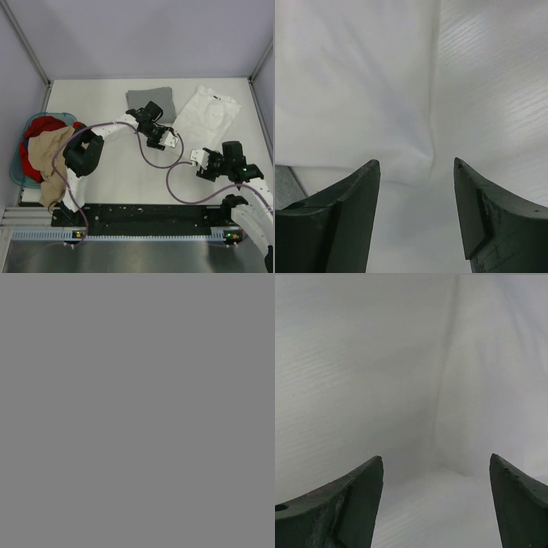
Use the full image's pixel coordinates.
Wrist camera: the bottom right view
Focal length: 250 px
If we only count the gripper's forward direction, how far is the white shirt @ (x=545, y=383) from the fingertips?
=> 4.4 inches
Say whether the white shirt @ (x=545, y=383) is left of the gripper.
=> No
